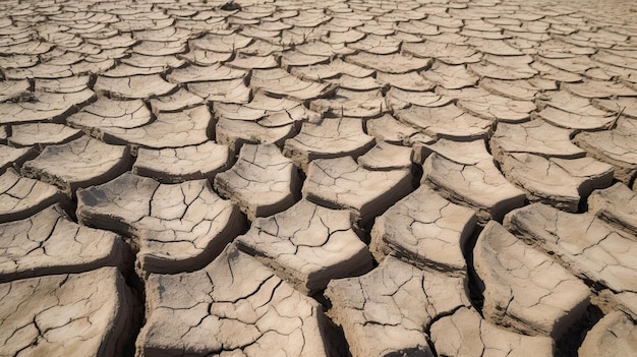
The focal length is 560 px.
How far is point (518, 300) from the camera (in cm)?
86.4
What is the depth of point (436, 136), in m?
1.28
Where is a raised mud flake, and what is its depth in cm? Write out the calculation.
Position in the image: (163, 220)
Edges: (77, 199), (234, 236)
Size in pixels = √((234 - 77)² + (236 - 199)²) = 161 px
Real size ≈ 28.0 cm
Depth = focal length · real size / size in pixels = 560 · 28.0 / 161 = 97.4 cm
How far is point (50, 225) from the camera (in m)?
0.95
